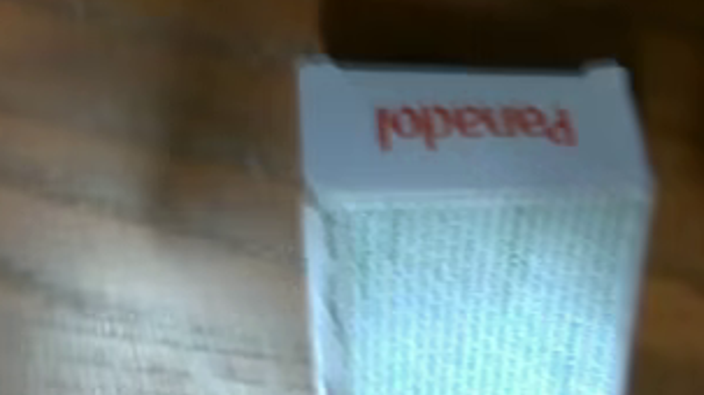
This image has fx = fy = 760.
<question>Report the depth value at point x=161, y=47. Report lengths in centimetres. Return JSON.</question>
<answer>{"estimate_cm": 12.8}</answer>
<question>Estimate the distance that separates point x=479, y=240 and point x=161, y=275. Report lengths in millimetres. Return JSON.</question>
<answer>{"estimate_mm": 66}</answer>
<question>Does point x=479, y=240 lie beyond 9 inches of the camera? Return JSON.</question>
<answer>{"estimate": false}</answer>
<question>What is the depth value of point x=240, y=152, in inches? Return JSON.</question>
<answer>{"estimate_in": 5.2}</answer>
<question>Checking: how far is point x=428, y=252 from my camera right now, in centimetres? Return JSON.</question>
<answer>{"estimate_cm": 9.9}</answer>
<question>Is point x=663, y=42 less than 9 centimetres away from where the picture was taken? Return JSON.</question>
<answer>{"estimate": false}</answer>
